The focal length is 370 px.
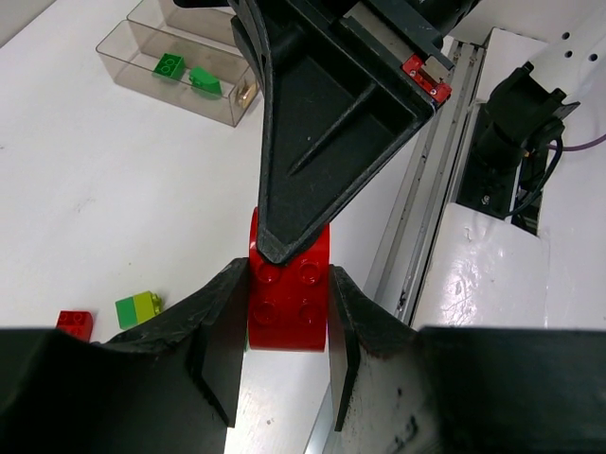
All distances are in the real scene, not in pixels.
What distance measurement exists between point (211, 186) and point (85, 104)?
25.5 centimetres

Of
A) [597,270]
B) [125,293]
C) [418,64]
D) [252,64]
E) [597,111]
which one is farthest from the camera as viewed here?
[597,111]

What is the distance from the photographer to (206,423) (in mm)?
81

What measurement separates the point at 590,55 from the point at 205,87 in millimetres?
475

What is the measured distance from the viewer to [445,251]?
0.48m

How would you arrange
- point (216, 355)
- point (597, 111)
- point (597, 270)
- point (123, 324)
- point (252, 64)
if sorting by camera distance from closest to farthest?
point (216, 355) → point (252, 64) → point (123, 324) → point (597, 270) → point (597, 111)

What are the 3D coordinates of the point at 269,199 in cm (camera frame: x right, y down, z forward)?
(-1.3, -1.2, 14.4)

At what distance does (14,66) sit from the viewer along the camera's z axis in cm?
59.6

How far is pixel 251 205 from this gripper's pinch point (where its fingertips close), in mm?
363

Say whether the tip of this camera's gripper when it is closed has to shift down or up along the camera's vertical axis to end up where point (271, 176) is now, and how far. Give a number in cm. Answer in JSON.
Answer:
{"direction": "up", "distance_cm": 3.8}

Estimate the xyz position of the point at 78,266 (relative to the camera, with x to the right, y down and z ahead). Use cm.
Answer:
(-27.9, 4.4, 45.8)

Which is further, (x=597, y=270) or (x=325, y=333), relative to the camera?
(x=597, y=270)

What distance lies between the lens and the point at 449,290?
0.46 m

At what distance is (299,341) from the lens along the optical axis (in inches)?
5.72

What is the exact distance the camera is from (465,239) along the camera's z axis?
488mm

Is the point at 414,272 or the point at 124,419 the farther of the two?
the point at 414,272

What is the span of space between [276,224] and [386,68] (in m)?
0.07

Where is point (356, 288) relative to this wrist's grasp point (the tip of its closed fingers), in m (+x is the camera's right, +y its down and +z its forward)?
(0.022, 0.001, -0.036)

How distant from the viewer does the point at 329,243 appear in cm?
15.1

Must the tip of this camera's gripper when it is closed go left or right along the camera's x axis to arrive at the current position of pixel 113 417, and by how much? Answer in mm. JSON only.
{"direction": "left", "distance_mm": 18}

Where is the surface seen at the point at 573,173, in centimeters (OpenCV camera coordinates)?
(40.3, -8.5, 54.8)

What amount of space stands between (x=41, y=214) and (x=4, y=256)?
0.07m

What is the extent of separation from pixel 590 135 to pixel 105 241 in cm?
73.0

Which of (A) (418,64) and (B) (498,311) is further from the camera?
(B) (498,311)

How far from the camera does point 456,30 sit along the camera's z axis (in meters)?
0.70

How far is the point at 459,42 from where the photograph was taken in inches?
27.10

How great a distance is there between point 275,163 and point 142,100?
0.52 metres
